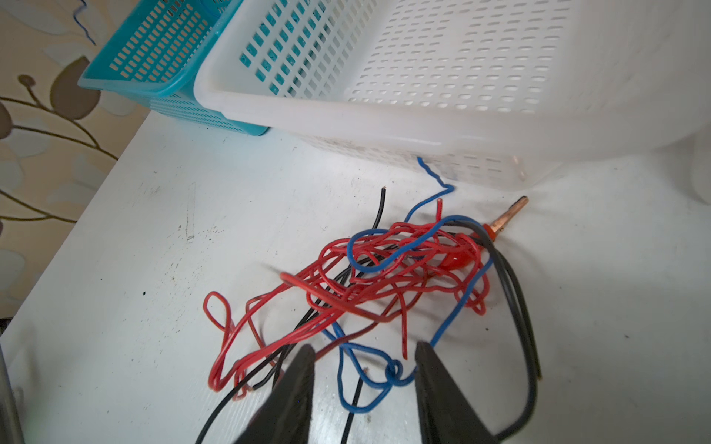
* **point (407, 98) observed depth:** 0.228 m
* **point (450, 341) to the copper clip near (508, 215) straight line:** 0.080 m
* **distance camera to the copper clip near (508, 215):** 0.154 m
* **point (595, 421) camera range:** 0.116 m
